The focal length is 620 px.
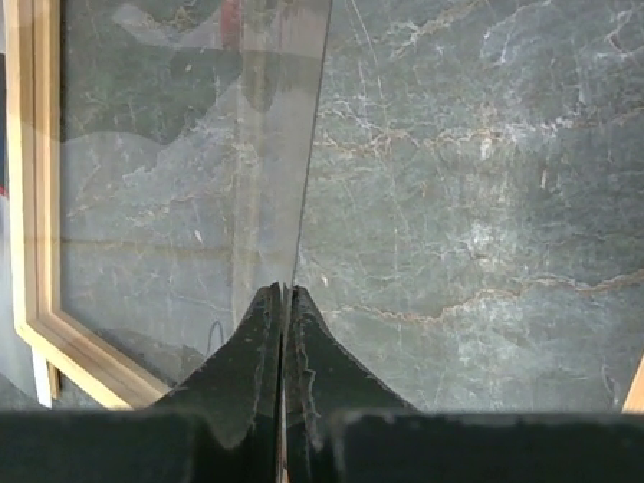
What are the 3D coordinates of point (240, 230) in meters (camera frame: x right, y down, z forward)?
(-0.035, -0.005, 0.265)

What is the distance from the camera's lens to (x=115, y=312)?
0.343 metres

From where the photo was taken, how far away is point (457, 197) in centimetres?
20.0

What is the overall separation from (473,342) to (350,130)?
0.084 metres

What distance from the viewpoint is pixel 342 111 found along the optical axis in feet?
0.719

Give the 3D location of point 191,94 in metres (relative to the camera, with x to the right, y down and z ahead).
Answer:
(-0.057, -0.064, 0.266)

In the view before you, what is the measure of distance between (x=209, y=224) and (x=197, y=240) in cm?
1.2

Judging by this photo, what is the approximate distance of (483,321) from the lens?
0.204m

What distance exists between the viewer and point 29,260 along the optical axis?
0.355 metres

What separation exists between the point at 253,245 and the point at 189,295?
0.055 meters

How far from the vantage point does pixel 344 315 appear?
0.787 feet

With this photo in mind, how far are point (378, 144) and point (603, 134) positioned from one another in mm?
71

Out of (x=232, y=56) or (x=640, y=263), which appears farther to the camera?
(x=232, y=56)

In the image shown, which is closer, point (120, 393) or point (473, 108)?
point (473, 108)

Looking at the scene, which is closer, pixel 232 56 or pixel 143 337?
pixel 232 56

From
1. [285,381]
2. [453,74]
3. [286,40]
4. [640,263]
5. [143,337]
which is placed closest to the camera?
[285,381]

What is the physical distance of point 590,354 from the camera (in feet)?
0.607

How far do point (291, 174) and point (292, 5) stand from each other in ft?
0.204

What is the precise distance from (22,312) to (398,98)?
0.897 ft

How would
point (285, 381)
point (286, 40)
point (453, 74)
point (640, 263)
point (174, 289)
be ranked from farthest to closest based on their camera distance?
point (174, 289) > point (286, 40) > point (453, 74) > point (640, 263) > point (285, 381)

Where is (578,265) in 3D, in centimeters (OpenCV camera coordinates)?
(7.3, 0.7, 18.1)

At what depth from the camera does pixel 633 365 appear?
179 millimetres

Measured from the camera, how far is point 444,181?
201mm
